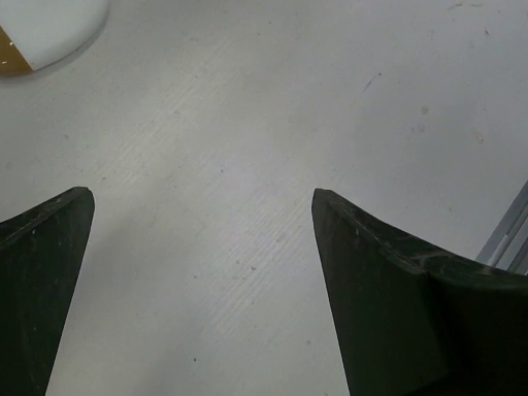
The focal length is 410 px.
Prompt: To grab the metal rail at [524, 219], do I steer left or right? Format: JSON
Response: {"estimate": "right"}

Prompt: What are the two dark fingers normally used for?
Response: Gripping and picking up objects.

Prompt: Report the depth value at the metal rail at [524, 219]. Use meters. Format: JSON
Response: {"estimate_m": 0.33}

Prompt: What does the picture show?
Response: Two dark gripper fingers are over a scuffed, pale grey surface, with part of a white and brown object at the top left and a metal strip at the right edge.

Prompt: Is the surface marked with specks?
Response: Yes, it has small specks and scuffs on it.

